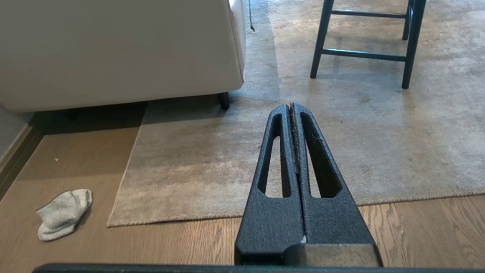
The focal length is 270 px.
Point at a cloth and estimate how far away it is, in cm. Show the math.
Location: (64, 214)
Edge pixels: (53, 199), (75, 229)
Apparent size = √((75 − 53)² + (229 − 199)²) = 37 px
True size ≈ 11.0 cm
Depth = focal length × true size ÷ apparent size = 270 × 11.0 ÷ 37 = 80.3 cm
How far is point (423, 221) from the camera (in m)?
0.736
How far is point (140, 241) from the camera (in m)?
0.769
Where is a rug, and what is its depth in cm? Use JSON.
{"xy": [376, 139], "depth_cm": 92.2}
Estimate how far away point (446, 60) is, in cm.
116.3
